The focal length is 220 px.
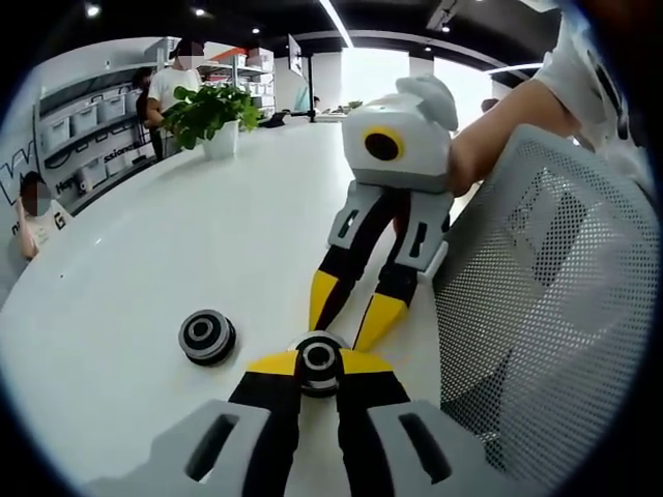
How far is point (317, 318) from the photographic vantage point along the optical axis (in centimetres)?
15.1

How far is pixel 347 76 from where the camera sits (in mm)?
3954

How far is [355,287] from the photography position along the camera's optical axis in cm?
19.6

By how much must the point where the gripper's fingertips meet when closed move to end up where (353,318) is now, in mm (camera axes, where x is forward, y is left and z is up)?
(54, -17, 5)

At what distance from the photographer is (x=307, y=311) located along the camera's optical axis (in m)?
0.17

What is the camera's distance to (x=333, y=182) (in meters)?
0.40

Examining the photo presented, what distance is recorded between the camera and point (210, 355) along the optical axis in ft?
0.40

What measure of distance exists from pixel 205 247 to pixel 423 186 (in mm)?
249

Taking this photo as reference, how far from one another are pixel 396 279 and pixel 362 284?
2.56 inches

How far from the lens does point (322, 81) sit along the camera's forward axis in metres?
4.14

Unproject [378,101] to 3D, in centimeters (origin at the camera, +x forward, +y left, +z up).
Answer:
(12.2, -3.5, 10.3)

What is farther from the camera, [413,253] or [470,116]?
[470,116]

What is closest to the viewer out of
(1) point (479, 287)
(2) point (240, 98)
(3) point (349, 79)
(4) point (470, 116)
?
(1) point (479, 287)

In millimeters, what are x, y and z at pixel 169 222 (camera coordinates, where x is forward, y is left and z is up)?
(309, 278, 52)

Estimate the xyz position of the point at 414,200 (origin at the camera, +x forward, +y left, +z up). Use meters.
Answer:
(0.151, -0.064, 0.038)

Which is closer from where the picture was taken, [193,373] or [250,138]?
[193,373]

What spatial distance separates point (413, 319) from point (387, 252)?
3.52 inches

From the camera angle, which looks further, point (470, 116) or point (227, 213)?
point (470, 116)

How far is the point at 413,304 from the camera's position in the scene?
0.18m

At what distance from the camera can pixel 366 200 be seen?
0.17 meters

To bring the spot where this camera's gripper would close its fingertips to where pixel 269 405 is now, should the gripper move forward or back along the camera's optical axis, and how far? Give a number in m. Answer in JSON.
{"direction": "back", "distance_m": 0.054}

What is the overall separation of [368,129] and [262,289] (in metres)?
0.16

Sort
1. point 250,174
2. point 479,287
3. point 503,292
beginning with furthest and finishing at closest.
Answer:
point 250,174 → point 479,287 → point 503,292

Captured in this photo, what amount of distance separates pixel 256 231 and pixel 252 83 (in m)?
4.15

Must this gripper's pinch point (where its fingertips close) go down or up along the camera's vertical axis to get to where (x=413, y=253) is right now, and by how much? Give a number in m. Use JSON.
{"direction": "up", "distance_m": 0.058}

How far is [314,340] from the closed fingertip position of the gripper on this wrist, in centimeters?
2.2

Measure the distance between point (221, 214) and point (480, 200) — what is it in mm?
350
